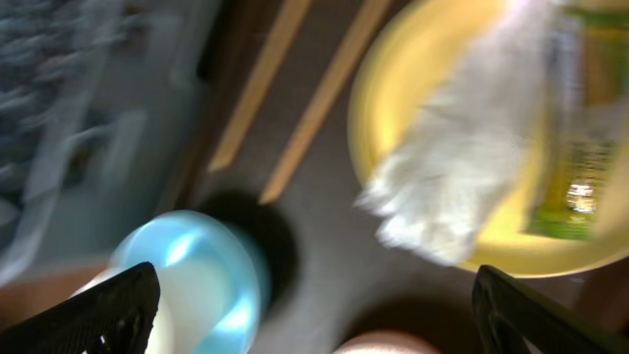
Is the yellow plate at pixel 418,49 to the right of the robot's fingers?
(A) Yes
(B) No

(A)

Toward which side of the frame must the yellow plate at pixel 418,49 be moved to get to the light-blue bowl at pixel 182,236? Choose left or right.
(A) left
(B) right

(A)

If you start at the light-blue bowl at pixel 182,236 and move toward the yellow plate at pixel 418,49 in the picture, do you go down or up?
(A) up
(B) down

(A)

